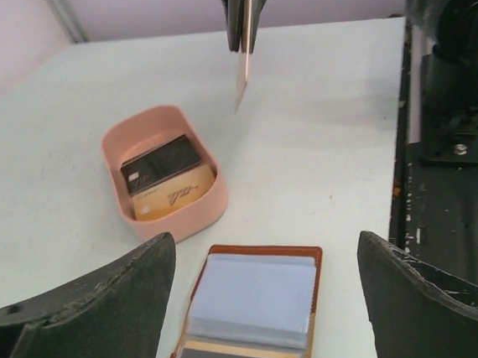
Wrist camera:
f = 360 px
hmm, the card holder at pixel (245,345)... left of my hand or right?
left

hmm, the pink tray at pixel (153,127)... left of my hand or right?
left

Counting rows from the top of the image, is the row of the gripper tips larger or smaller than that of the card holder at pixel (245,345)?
smaller

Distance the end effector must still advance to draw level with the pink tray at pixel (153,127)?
27.2 centimeters

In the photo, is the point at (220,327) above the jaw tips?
no

